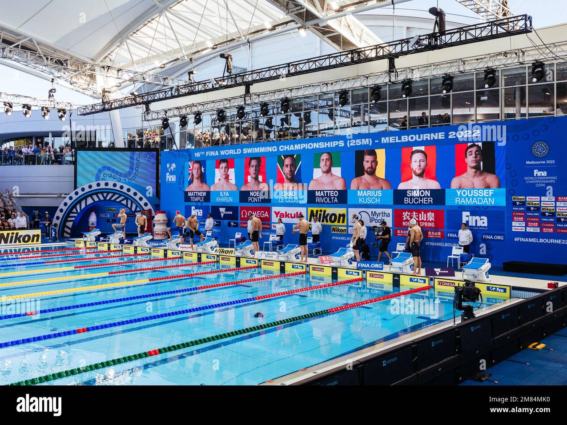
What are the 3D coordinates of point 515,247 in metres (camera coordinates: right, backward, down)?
(6.11, -12.85, 0.93)

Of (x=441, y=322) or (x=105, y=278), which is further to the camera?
(x=105, y=278)

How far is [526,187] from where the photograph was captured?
1274 cm

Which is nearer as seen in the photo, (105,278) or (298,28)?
(105,278)

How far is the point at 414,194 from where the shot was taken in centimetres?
1471

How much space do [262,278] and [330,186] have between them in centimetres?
607

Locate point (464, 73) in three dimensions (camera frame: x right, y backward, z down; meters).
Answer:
(5.07, -13.68, -3.90)

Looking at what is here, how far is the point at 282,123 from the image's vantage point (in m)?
18.8

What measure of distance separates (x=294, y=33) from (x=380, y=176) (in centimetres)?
1093

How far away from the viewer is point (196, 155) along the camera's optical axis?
21014 mm

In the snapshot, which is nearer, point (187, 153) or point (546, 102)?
point (546, 102)

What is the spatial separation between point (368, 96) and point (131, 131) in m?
15.8

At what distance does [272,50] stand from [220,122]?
20.2 ft

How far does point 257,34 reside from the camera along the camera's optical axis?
17797 mm

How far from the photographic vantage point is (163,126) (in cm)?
2008

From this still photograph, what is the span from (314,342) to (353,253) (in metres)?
6.74

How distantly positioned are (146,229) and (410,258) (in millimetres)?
13463

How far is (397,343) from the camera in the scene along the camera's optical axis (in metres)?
4.66

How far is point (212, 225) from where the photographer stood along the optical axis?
62.9ft

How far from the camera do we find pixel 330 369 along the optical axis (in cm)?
378

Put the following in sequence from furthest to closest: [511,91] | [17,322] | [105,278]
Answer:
1. [511,91]
2. [105,278]
3. [17,322]

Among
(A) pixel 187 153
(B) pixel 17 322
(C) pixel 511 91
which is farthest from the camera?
(A) pixel 187 153

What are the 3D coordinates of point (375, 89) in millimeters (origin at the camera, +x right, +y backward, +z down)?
(2744, -14619, -3697)
